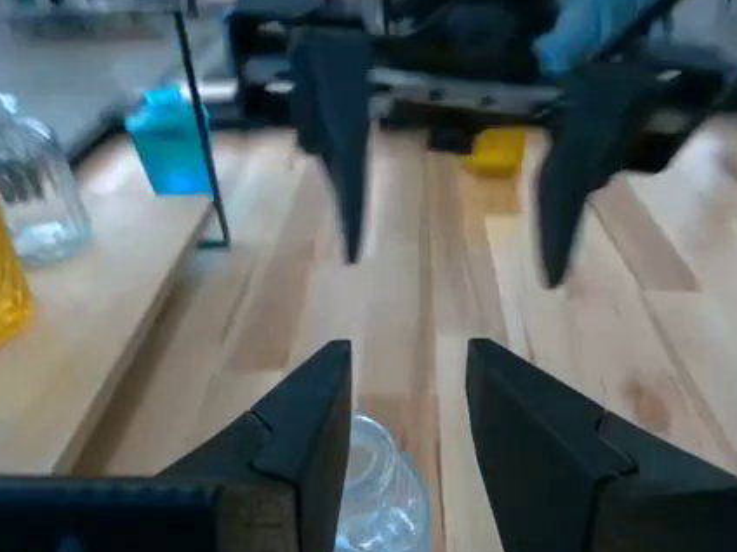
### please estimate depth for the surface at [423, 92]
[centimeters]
21.6 centimeters

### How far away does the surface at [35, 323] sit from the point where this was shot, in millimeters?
311 millimeters

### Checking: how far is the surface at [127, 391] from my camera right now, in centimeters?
32.7 centimeters

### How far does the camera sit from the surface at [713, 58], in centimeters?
19.5 centimeters

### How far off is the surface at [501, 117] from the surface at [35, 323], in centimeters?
26.9 centimeters

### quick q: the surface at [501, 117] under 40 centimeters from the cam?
Yep

